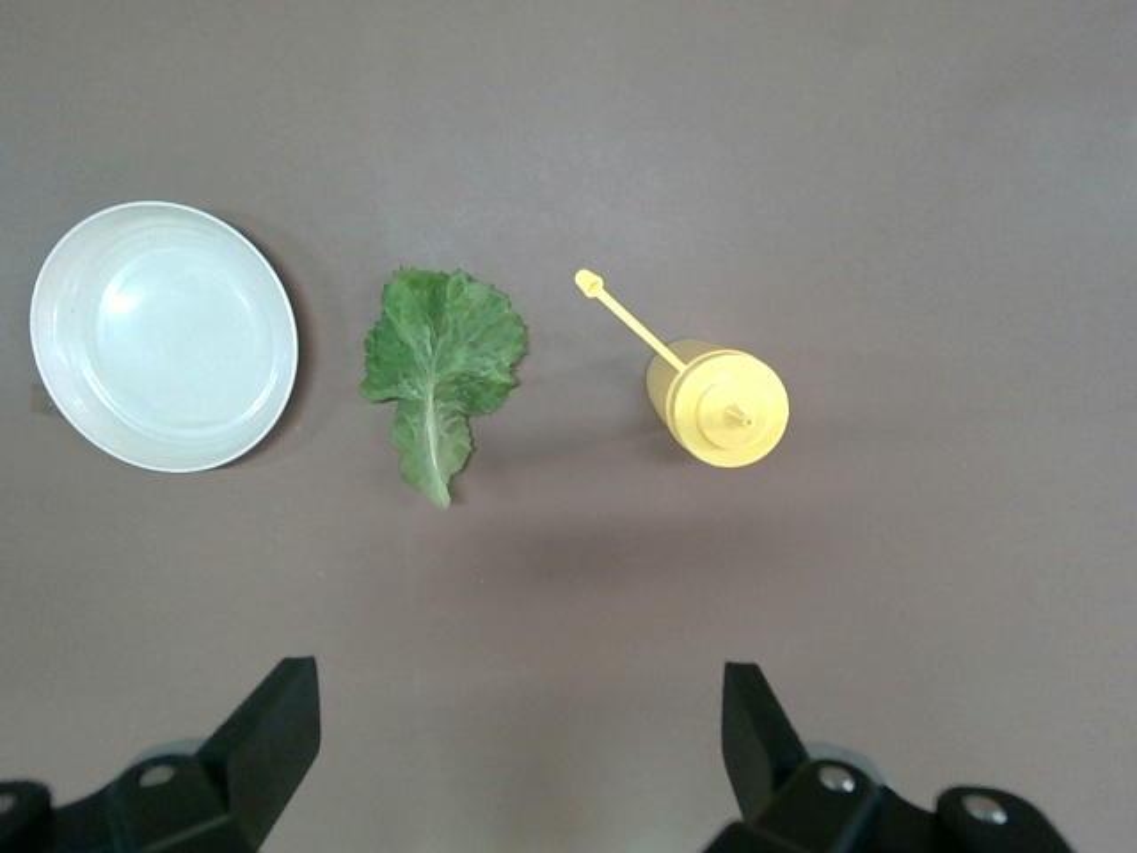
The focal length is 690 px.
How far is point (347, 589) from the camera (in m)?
0.56
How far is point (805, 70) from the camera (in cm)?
48.6
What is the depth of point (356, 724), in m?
0.58
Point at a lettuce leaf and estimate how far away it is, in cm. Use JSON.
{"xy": [448, 342], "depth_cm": 50.9}
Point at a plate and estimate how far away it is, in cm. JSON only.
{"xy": [164, 324], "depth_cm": 52.1}
